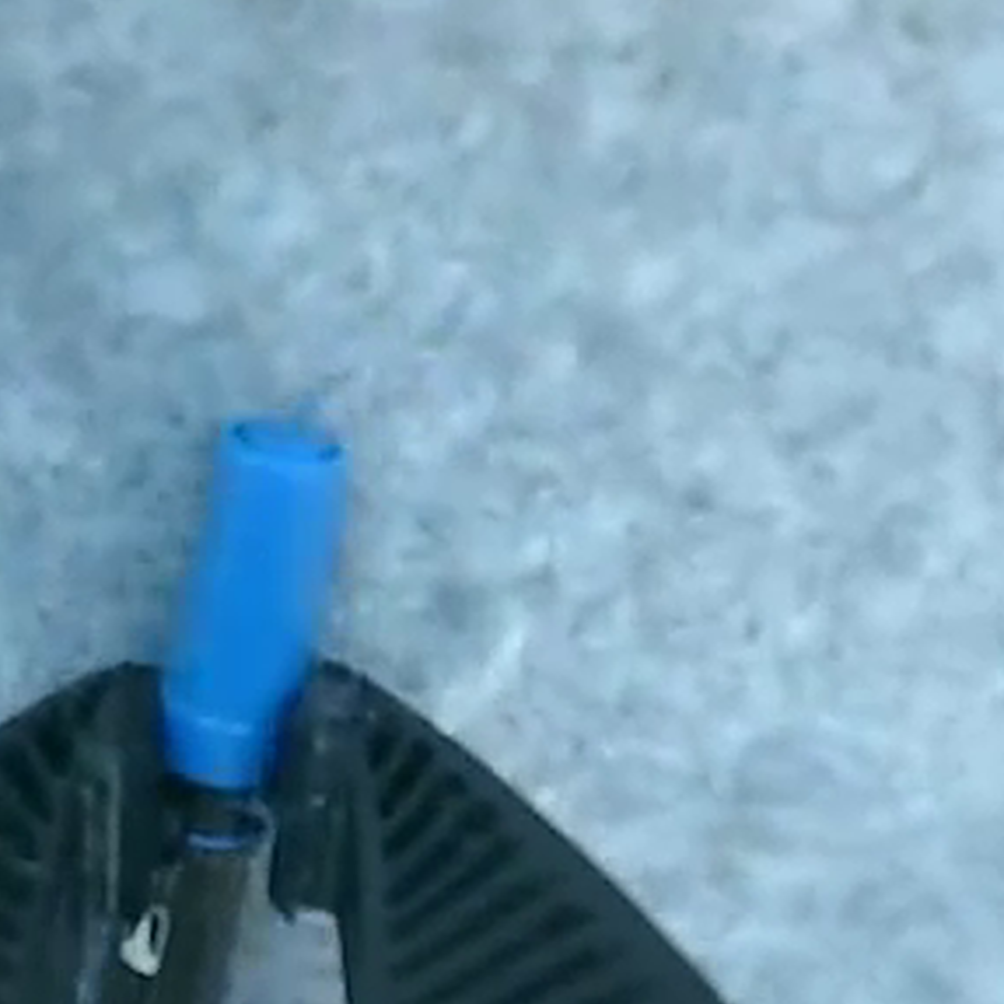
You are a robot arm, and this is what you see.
The blue-capped marker near (253, 568) length? Report lengths in centimeters. Format: JSON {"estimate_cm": 2.7}
The blue-capped marker near (253, 568) width? Report lengths in centimeters. Format: JSON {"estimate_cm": 1.0}
In this picture, how far from the camera is the blue-capped marker near (253, 568)? Report lengths in centimeters. Format: JSON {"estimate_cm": 11.0}
